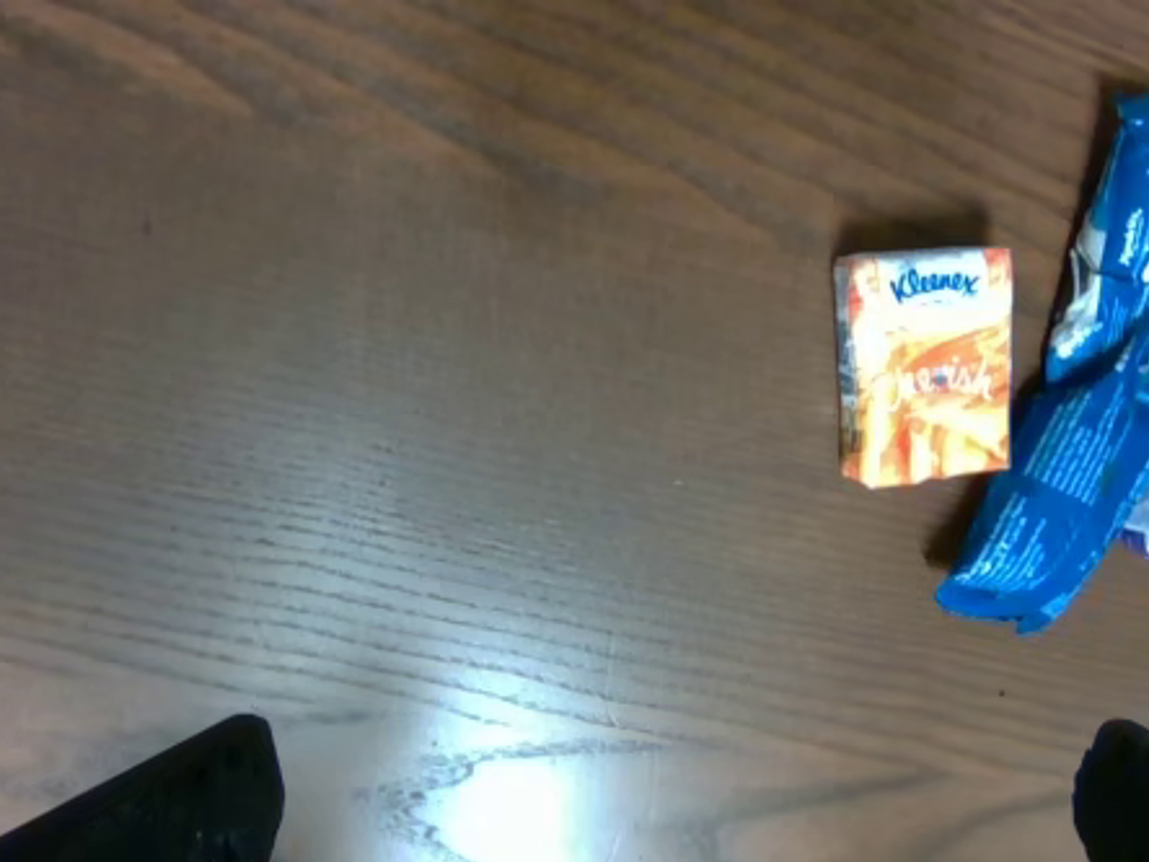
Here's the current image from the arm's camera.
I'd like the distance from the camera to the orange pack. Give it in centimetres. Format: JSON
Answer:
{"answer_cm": 25.9}
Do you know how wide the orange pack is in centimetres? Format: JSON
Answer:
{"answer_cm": 5.5}
